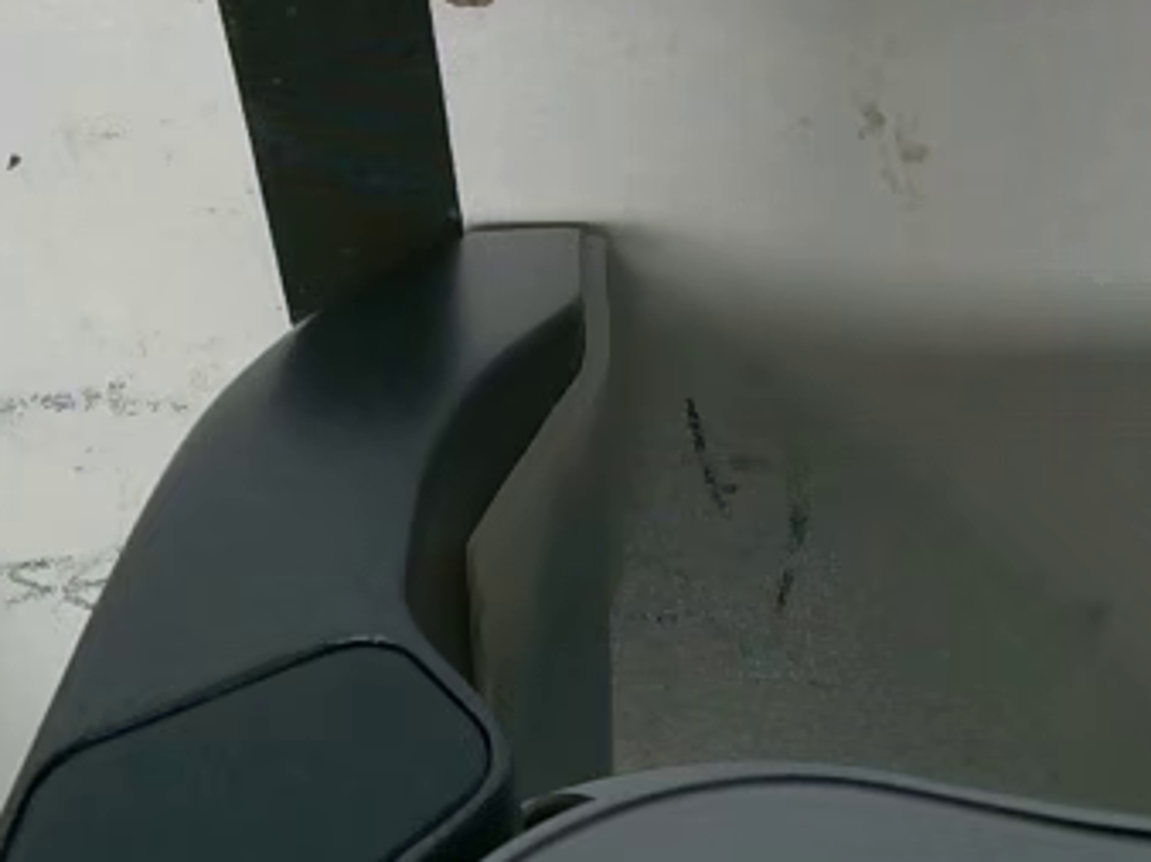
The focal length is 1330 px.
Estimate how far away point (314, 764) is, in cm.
6.9
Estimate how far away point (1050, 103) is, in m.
0.118
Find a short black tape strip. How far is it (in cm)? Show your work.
Position in the image: (332, 69)
Endpoints: (241, 87), (436, 60)
Span in pixels = √((436 - 241)² + (87 - 60)²) = 197 px
True span ≈ 1.9 cm
Distance from the camera = focal length × true span / span in pixels = 1330 × 1.9 / 197 = 12.8 cm
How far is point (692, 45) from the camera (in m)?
0.118
